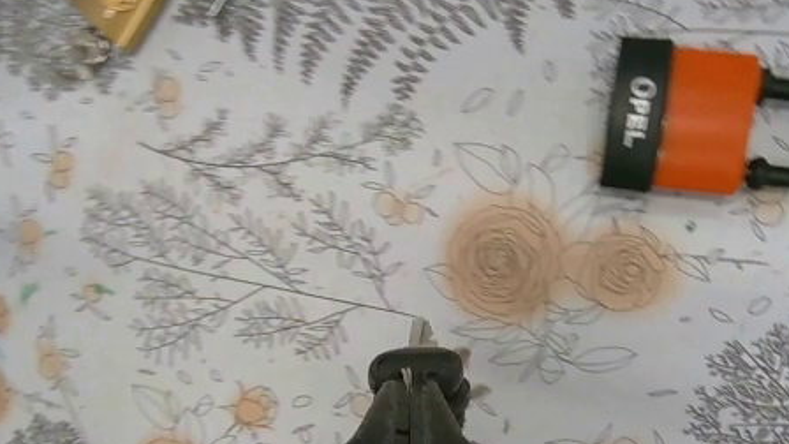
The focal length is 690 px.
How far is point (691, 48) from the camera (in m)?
0.221
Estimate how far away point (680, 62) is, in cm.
20.3
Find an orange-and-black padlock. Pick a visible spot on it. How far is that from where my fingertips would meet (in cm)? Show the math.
Where the fingertips would meet: at (411, 394), depth ≈ 14.9 cm
Orange-and-black padlock: at (682, 108), depth ≈ 20.2 cm
Ahead = object depth − fingertip depth = 20.2 − 14.9 = 5.3 cm
Right of the fingertips ≈ 7.9 cm
Down from the fingertips ≈ -7.7 cm
Straight-line distance = √(ahead² + right² + down²) = √(5.3² + 7.9² + (-7.7)²) = 12.2 cm
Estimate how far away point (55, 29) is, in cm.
29.2
